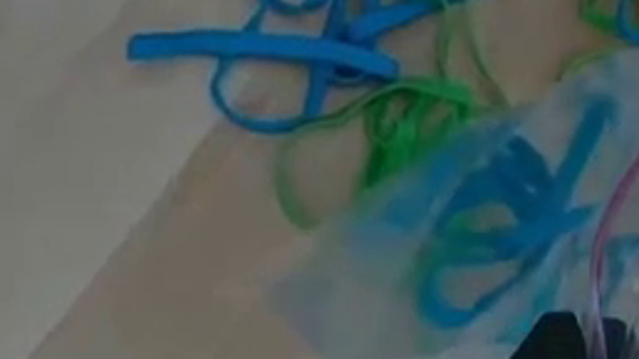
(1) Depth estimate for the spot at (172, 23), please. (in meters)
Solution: 0.265 meters.
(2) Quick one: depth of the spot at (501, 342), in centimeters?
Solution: 25.9 centimeters.
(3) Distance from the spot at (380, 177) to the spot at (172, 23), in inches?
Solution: 3.1 inches.
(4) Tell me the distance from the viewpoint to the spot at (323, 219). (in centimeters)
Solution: 26.8 centimeters.
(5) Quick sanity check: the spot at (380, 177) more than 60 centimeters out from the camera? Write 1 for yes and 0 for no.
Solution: 0
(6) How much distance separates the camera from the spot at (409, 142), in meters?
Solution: 0.267 meters.
